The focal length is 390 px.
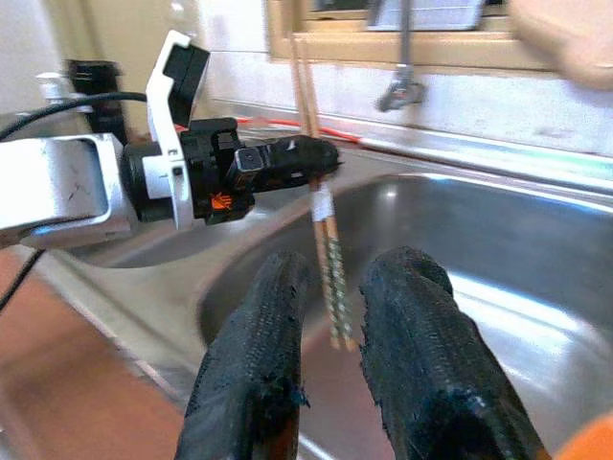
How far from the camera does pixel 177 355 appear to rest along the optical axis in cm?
24.1

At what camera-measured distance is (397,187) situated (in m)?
0.50

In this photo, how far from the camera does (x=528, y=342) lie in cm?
43.6

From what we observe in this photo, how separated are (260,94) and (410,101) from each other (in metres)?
0.35

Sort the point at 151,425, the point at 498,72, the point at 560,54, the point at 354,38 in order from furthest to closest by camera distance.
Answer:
the point at 354,38
the point at 498,72
the point at 560,54
the point at 151,425

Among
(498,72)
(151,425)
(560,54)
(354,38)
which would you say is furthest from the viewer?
(354,38)

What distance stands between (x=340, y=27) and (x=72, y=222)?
0.58 metres

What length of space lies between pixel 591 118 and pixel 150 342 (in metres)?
0.50

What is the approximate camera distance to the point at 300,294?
82 mm

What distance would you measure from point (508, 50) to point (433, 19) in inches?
4.56

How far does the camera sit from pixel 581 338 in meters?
0.42

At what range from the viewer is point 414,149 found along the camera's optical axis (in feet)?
1.79

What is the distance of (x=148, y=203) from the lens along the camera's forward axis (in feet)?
0.75

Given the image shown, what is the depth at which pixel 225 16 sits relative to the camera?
2.500 ft

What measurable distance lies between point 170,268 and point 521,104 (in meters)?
0.45

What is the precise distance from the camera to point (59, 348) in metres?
0.26

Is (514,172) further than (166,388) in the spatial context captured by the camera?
Yes

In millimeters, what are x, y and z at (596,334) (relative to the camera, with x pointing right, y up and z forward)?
(310, -116, 409)

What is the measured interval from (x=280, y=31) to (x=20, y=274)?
58.3 cm

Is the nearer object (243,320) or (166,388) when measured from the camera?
(243,320)

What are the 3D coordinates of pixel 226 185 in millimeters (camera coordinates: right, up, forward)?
(-49, 25, 242)

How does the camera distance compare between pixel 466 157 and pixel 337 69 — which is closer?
pixel 466 157

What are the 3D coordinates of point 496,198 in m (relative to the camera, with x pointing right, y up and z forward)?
(0.221, 0.031, 0.445)
